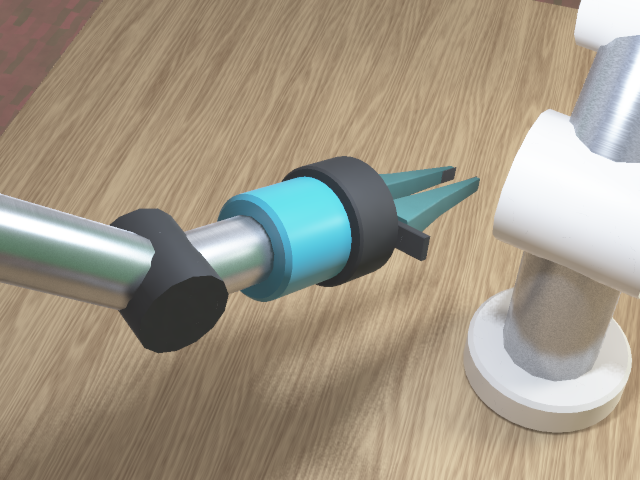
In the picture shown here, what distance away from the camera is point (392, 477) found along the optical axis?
0.898 metres

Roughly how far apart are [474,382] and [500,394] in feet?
0.109

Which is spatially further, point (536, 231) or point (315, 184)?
point (536, 231)

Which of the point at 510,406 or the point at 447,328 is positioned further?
the point at 447,328

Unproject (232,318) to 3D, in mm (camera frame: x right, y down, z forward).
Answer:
(-78, 70, 1005)

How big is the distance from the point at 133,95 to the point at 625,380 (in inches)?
23.51

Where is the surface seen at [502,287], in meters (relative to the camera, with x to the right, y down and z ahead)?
(0.169, 0.044, 1.048)

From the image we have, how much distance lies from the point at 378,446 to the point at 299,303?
165mm

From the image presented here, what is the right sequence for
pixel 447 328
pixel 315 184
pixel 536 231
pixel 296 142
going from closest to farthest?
pixel 315 184
pixel 536 231
pixel 447 328
pixel 296 142

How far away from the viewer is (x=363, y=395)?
0.953 metres

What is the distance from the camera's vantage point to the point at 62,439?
0.907 m

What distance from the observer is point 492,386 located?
3.047 ft

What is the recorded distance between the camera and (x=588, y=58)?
1306 millimetres

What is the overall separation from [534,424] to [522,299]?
0.358 ft

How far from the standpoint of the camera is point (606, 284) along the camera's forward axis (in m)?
0.832

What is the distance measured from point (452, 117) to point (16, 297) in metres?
0.498

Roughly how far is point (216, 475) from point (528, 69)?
0.632 meters

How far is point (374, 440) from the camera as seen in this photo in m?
0.922

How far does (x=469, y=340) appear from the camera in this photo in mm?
960

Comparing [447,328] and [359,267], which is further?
[447,328]

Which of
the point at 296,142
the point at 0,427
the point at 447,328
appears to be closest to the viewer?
the point at 0,427

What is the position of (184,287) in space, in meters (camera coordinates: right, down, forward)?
(-0.072, 0.025, 0.601)

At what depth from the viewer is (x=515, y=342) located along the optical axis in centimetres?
93.0
